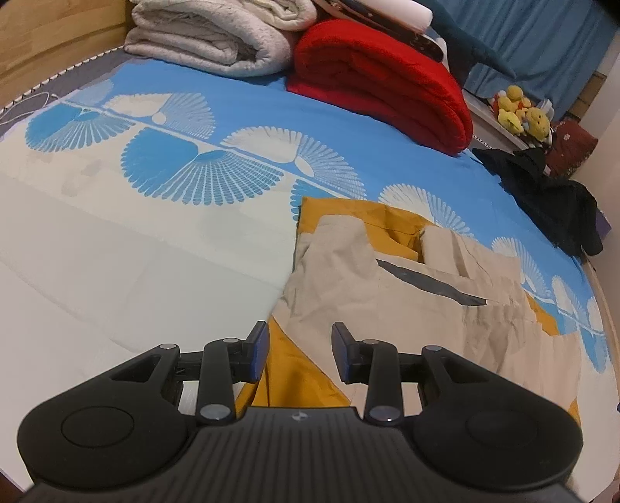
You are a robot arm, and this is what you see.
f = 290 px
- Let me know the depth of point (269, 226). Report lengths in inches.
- about 15.4 in
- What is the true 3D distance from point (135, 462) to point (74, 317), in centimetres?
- about 28.2 cm
